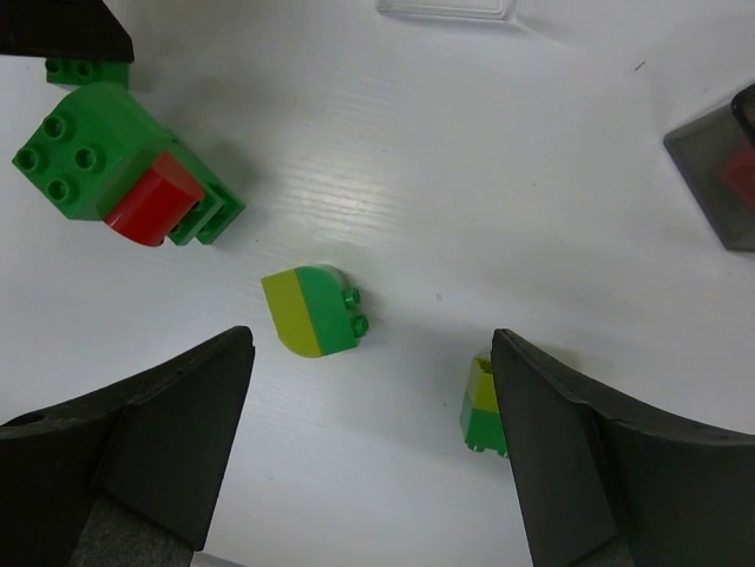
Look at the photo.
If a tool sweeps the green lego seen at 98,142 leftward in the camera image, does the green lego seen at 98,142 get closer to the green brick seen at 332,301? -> no
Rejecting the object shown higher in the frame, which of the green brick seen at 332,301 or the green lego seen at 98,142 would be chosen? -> the green brick
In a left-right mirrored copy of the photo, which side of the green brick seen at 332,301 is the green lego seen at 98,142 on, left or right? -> right
